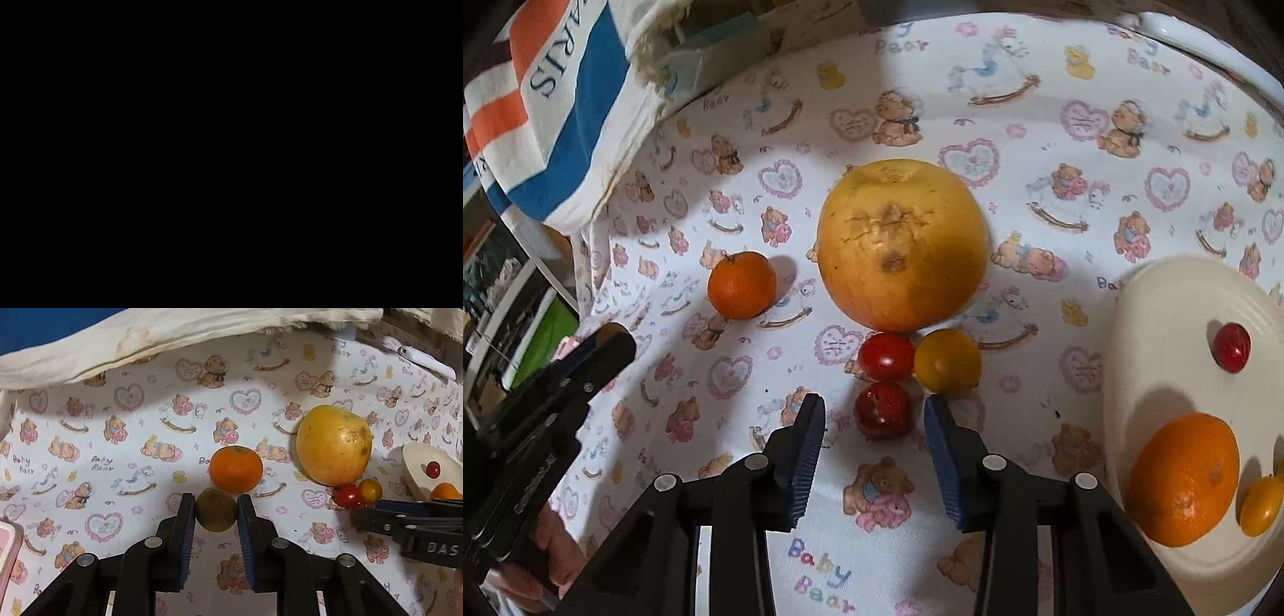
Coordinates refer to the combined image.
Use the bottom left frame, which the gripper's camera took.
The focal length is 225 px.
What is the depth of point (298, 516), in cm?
18.9
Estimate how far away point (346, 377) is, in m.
0.230
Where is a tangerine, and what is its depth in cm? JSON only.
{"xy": [235, 470], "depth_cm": 19.6}
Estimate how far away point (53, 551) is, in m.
0.141
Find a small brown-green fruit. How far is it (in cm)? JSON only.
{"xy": [217, 510], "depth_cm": 11.2}
